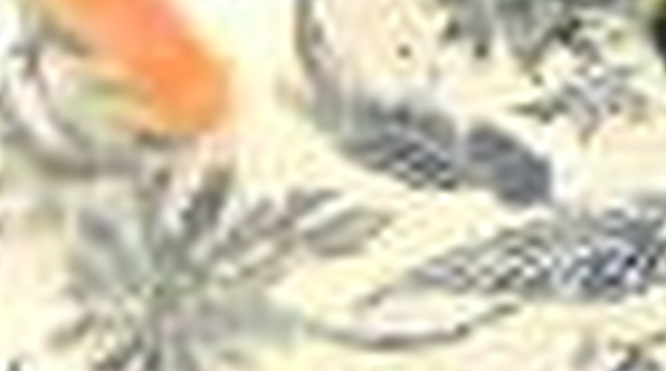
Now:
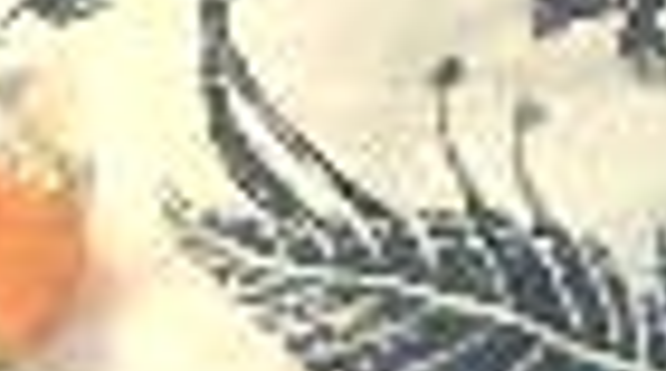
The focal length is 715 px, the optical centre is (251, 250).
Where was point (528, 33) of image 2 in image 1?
[437, 41]
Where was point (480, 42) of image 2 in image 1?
[419, 41]
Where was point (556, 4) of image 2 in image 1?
[450, 32]
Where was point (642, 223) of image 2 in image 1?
[466, 112]
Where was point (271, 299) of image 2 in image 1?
[322, 122]
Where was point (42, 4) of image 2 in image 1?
out of view
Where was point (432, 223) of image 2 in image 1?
[391, 102]
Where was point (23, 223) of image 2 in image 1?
[218, 77]
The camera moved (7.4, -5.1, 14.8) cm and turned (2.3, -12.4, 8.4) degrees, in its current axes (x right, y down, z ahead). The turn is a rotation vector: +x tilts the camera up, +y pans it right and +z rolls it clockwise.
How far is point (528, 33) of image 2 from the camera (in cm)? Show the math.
Same point in image 1: (437, 41)
Lens distortion: too large to triangulate
Depth ≈ 9.6 cm
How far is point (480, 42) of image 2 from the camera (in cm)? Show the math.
Same point in image 1: (419, 41)
Lens distortion: too large to triangulate
Depth ≈ 10.0 cm
